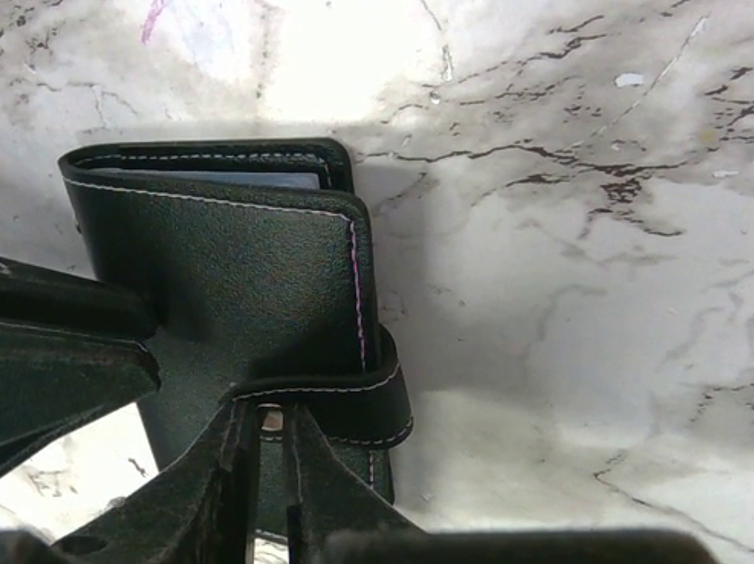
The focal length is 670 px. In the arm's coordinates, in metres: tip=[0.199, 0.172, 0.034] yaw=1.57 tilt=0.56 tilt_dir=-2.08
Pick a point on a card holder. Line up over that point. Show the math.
Card holder: at (224, 225)
Spot straight below the gripper: (289, 393)
Offset right in the image: about -0.014 m
Offset up in the image: about 0.040 m
Image right, in the arm's axes = (cos(yaw), sin(yaw)) = (cos(1.57), sin(1.57)) = (0.001, 1.000)
Image up, in the arm's axes = (-sin(yaw), cos(yaw)) = (-1.000, 0.001)
Move = offset right * image right + offset up * image up = -0.014 * (0.001, 1.000) + 0.040 * (-1.000, 0.001) = (-0.040, -0.014) m
Goal = tip + move = (0.199, 0.172) + (-0.040, -0.014) = (0.159, 0.158) m
Length of the move = sqrt((-0.040)^2 + (-0.014)^2) = 0.042 m
Lined up before moving (within 0.02 m)? 0.042 >= 0.02, so no
